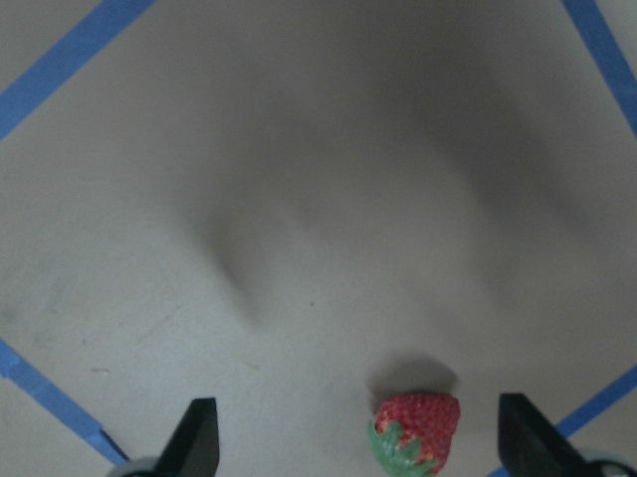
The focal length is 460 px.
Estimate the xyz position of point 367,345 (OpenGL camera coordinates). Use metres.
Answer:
(0.019, -0.041, -0.182)

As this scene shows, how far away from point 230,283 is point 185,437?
6.2cm

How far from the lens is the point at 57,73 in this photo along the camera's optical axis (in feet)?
0.487

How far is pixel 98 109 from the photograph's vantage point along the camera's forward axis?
152 mm

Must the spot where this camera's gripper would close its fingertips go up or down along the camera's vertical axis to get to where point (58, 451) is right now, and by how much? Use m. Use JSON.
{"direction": "down", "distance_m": 0.026}

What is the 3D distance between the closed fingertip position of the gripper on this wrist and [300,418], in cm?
3.7

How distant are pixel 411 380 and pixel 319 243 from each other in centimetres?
6.9

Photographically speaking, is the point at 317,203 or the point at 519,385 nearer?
the point at 317,203

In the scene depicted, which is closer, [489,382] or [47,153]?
[47,153]

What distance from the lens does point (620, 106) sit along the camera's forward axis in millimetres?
167

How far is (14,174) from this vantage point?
15.5 cm

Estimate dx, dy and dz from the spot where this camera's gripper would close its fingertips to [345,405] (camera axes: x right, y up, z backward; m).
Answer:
(-0.002, -0.010, -0.027)

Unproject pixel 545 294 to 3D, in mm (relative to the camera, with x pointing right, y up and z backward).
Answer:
(90, -22, -183)

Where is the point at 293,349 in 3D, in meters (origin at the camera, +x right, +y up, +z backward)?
(-0.010, -0.042, -0.179)

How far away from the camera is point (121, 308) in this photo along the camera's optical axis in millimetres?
169

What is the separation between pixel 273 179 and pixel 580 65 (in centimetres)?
11.6

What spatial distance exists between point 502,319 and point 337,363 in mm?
68

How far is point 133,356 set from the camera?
0.174 metres

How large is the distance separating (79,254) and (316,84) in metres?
0.102

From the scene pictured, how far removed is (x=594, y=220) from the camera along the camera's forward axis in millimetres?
177

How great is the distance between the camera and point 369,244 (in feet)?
0.564

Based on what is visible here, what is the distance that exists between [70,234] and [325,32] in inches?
4.40

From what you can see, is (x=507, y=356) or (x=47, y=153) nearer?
(x=47, y=153)

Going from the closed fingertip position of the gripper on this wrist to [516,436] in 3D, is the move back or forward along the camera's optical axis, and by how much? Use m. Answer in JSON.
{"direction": "back", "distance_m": 0.028}

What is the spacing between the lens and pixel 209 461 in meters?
0.135
